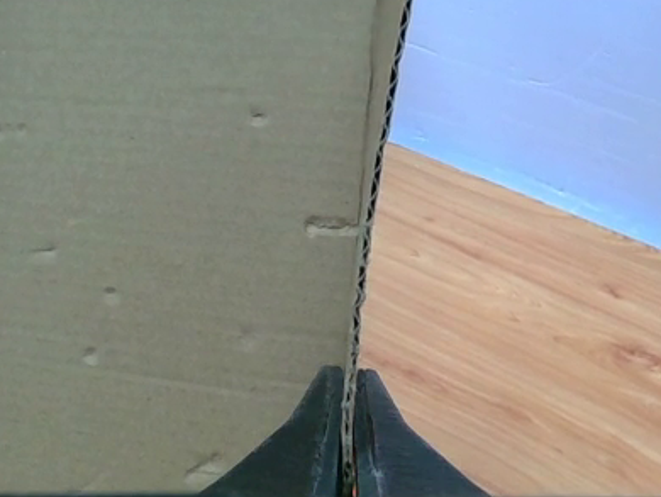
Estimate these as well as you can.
Between pixel (x=446, y=423) and pixel (x=275, y=328), the one that lies farther from the camera is pixel (x=446, y=423).
The distance from pixel (x=444, y=295) to pixel (x=260, y=12) is 326 millimetres.
Pixel (x=287, y=263) sits 153 millimetres from the camera.
Of the two, pixel (x=260, y=12) and pixel (x=444, y=295), the one nearest the camera is pixel (x=260, y=12).
The distance between the camera and pixel (x=465, y=38) comes out to 577 millimetres.
